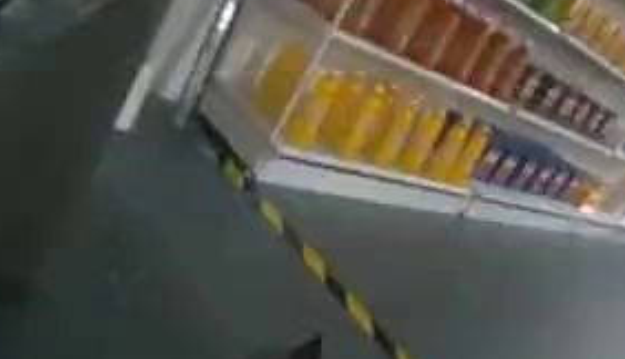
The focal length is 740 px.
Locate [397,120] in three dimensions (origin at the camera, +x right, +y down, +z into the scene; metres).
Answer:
(0.244, -0.166, 2.068)

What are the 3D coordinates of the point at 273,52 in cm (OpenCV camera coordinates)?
(-9.1, -32.5, 192.3)

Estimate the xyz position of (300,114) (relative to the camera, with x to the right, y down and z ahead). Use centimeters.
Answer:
(-2.4, -16.2, 186.2)

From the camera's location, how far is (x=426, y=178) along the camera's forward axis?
2291mm

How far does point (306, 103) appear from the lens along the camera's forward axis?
185.7cm

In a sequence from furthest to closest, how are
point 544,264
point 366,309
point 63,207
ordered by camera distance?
point 544,264 > point 366,309 > point 63,207

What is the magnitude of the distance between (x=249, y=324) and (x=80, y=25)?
611 mm

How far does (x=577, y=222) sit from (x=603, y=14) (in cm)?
113.0

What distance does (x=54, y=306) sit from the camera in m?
1.153

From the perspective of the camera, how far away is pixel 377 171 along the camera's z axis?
6.955ft

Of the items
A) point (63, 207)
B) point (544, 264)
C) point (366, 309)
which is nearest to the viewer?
point (63, 207)

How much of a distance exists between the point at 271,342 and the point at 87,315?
0.311 metres

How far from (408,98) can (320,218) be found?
455 mm

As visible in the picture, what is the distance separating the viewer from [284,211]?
6.010 feet

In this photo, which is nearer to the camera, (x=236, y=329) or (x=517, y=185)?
(x=236, y=329)

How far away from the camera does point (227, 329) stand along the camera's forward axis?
129.6 cm

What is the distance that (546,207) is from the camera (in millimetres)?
2946

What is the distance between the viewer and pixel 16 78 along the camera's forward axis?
949 millimetres

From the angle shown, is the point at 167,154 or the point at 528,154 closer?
the point at 167,154

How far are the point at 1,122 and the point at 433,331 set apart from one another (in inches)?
40.30

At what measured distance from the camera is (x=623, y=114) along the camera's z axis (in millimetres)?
3057

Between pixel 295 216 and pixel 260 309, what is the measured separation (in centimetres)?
46.5

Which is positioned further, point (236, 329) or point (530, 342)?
point (530, 342)
